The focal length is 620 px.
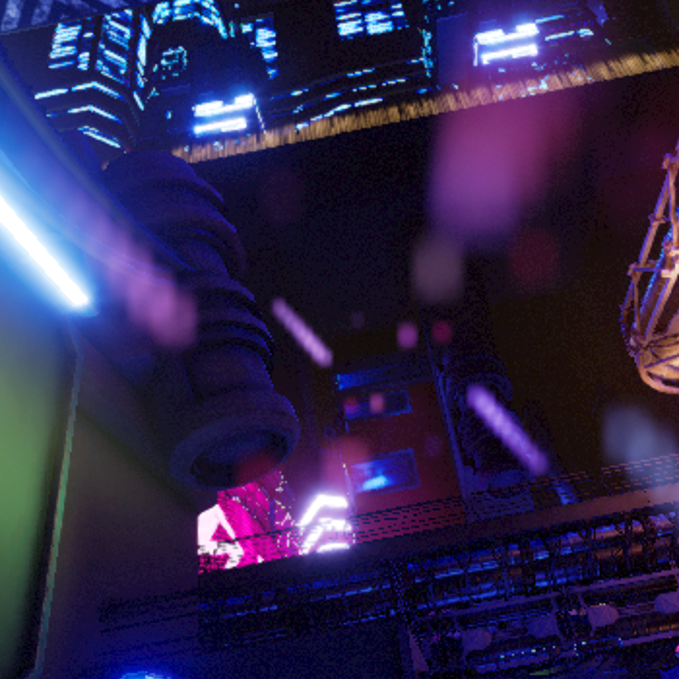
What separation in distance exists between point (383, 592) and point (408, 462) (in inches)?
2045

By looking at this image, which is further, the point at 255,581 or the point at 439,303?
the point at 439,303

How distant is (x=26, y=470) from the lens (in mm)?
8373

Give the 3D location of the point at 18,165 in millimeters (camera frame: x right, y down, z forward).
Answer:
(-7646, -4109, 15999)

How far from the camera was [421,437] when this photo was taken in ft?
252

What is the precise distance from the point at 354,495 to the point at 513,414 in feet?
68.2

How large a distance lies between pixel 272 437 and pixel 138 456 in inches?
112

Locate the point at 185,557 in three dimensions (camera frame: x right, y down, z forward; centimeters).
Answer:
(-348, 509, 1439)

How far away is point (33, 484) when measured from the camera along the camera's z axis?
847cm

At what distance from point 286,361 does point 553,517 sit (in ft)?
190

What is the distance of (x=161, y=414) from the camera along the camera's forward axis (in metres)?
12.0

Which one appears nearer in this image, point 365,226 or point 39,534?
point 39,534

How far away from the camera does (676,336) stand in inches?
905

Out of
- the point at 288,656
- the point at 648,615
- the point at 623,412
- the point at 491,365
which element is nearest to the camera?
the point at 288,656

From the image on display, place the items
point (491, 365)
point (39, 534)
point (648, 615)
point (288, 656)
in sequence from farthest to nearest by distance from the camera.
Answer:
point (491, 365) > point (648, 615) > point (288, 656) > point (39, 534)

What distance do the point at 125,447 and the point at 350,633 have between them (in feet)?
20.0

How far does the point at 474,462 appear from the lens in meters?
62.5

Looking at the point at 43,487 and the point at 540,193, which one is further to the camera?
the point at 540,193

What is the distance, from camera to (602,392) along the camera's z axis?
74838 mm

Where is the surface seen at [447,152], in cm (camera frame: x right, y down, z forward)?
(1335, -2221, 7529)

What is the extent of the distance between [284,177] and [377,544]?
60618mm

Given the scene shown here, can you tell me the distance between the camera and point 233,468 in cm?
1294

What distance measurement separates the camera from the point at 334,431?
229ft
